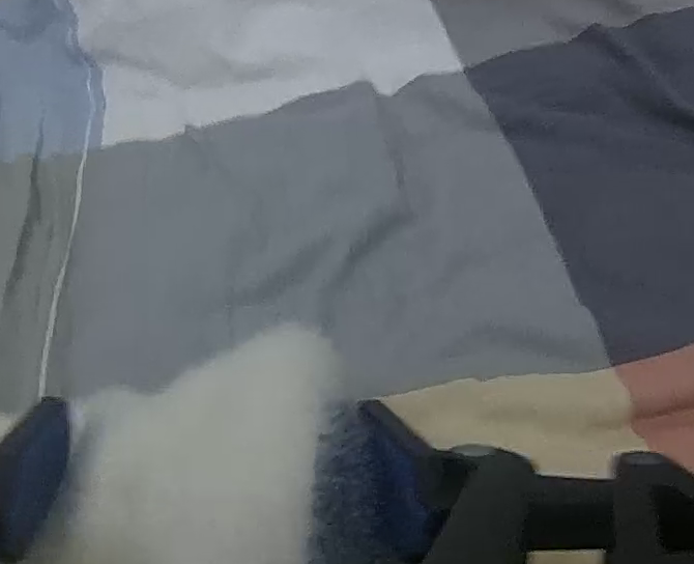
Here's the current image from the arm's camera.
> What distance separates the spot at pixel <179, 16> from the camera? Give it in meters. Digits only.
0.402
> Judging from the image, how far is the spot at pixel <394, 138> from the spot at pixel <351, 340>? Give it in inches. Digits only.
4.5
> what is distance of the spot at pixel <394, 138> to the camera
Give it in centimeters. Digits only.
34.3
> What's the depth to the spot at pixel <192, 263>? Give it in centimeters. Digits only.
29.6
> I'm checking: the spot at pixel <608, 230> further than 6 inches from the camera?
Yes.
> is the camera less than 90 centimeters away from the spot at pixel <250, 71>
Yes.
